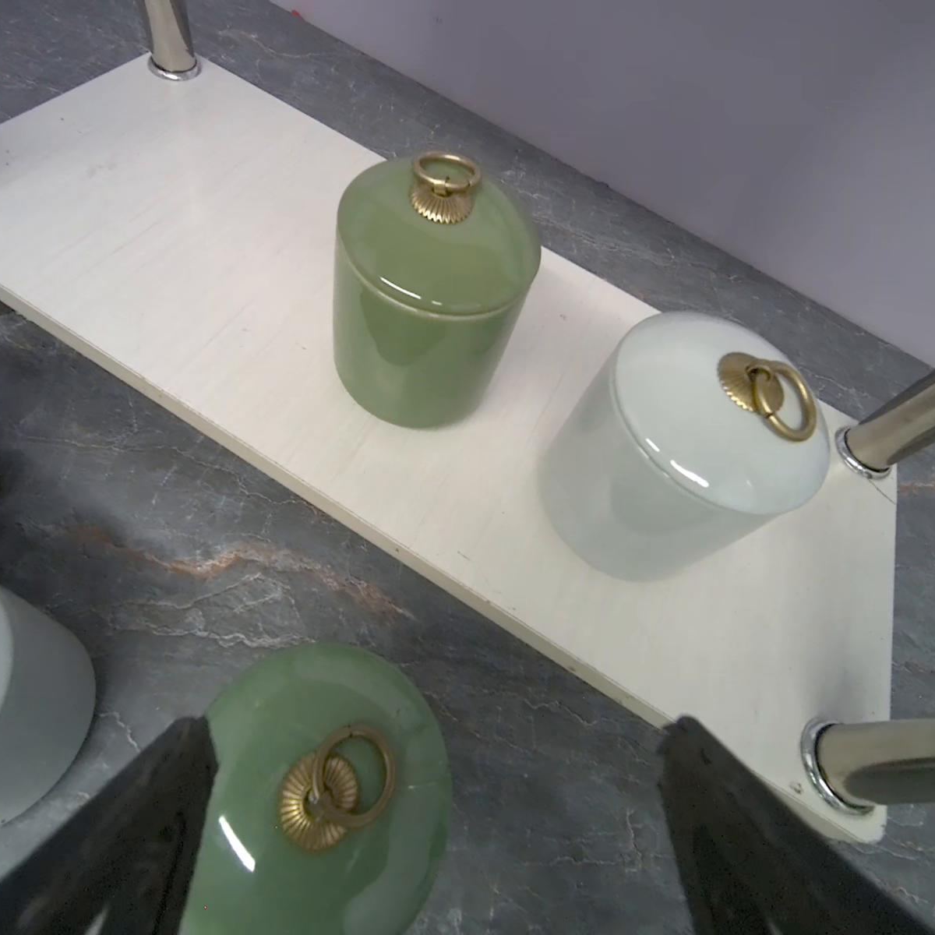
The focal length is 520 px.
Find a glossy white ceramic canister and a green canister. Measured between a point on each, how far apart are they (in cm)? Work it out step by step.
Glossy white ceramic canister: pixel (678, 459), depth ≈ 15.7 cm
Green canister: pixel (439, 241), depth ≈ 17.4 cm
Difference in the image plane ≈ 9.8 cm
Depth difference = 17.4 - 15.7 = 1.7 cm
Straight-line distance = sqrt(difference in the image plane^2 + depth difference^2) = sqrt(9.8^2 + 1.7^2) = 9.9 cm
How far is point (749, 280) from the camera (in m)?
0.451
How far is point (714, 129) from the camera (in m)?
0.410
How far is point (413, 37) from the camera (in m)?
0.476
